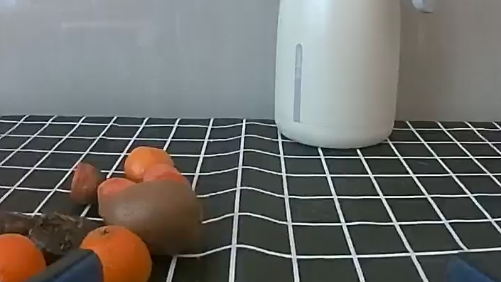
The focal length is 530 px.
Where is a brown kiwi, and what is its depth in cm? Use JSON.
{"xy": [160, 211], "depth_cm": 30.4}
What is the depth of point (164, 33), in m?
0.605
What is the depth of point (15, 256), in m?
0.244
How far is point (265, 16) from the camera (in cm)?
60.2
